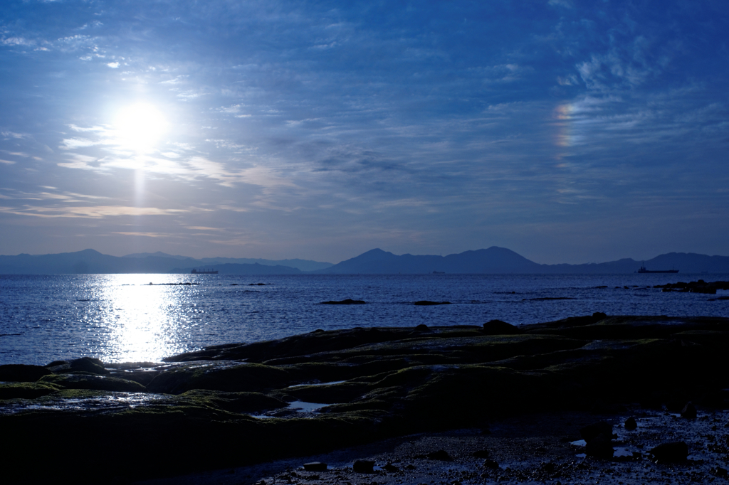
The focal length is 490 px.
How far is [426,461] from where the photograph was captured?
15.4 meters

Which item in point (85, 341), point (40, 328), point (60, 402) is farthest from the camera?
point (40, 328)

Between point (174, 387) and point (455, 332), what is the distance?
2580cm

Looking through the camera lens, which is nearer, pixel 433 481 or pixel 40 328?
pixel 433 481

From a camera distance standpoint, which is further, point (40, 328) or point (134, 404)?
point (40, 328)

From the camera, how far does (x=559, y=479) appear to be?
1345 cm

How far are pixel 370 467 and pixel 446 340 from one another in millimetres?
24217

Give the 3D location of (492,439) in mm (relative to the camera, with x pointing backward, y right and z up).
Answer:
(-17750, 4593, -7100)

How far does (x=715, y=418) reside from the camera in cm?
1970

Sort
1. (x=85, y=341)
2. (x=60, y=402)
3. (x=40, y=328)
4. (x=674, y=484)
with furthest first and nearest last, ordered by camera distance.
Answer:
(x=40, y=328), (x=85, y=341), (x=60, y=402), (x=674, y=484)

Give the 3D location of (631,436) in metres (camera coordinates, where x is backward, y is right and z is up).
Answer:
(-17.50, 9.45, -6.87)

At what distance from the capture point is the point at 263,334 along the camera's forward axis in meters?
64.4

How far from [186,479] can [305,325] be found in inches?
2353

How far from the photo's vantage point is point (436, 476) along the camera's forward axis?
13922mm

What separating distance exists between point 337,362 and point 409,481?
62.5 feet

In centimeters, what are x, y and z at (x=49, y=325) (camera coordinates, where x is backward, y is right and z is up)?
(-7694, -4908, -1292)

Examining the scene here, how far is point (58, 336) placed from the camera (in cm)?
6500

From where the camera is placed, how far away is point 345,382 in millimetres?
25656

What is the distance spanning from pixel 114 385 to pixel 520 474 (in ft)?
66.6

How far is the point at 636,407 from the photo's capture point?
22.5 meters

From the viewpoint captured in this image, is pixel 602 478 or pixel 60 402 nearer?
pixel 602 478

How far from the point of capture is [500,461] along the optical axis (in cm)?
1524

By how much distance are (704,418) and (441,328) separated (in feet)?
103
